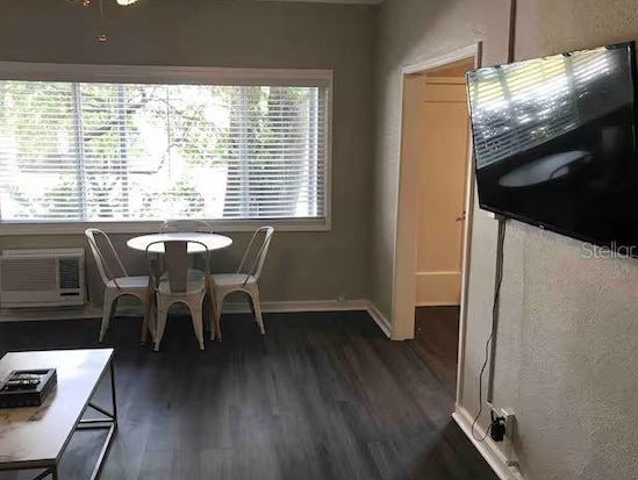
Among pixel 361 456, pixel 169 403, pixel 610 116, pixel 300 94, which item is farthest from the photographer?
pixel 300 94

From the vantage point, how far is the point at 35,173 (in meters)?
4.89

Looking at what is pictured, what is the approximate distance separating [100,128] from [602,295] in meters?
4.13

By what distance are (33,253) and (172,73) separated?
1877mm

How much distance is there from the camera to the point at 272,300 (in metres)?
5.31

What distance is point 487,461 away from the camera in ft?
9.44

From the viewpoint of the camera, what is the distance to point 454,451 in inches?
118

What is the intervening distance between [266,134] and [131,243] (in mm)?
1505

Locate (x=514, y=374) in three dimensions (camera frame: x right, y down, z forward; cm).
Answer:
(88, 61, 269)

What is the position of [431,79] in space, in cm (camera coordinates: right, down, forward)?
(97, -138, 514)

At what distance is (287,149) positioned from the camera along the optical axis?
17.1 feet

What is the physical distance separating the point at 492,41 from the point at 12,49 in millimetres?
3723

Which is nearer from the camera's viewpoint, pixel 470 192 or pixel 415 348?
pixel 470 192

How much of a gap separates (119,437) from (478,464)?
182 cm

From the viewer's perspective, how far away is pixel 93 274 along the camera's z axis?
16.5ft

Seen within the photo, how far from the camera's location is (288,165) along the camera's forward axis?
523 centimetres

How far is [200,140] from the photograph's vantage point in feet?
16.5

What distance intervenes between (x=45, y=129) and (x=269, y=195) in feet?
6.27

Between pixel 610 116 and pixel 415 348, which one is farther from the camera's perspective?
pixel 415 348

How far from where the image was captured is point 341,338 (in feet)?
15.1

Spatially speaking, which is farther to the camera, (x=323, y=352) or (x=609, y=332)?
(x=323, y=352)

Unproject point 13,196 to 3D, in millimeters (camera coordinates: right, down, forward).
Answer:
(-2547, -358, 4896)

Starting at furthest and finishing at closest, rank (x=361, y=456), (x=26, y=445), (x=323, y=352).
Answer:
(x=323, y=352), (x=361, y=456), (x=26, y=445)
